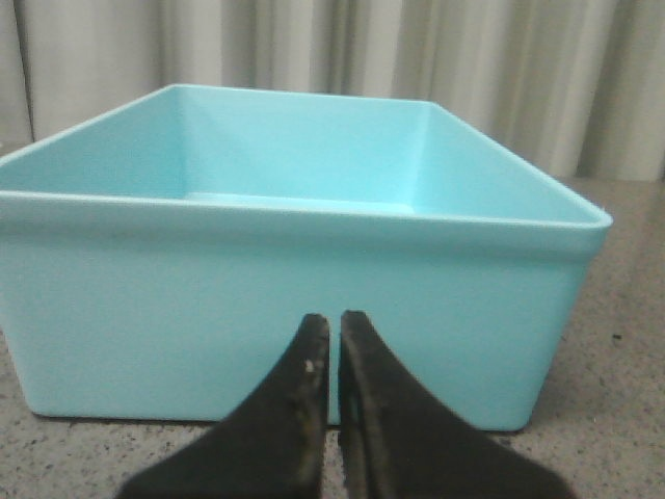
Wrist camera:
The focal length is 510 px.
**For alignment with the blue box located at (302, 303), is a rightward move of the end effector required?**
no

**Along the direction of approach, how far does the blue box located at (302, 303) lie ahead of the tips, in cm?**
8 centimeters

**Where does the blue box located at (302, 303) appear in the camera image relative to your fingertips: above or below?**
above

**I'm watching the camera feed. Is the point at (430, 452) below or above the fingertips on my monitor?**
below

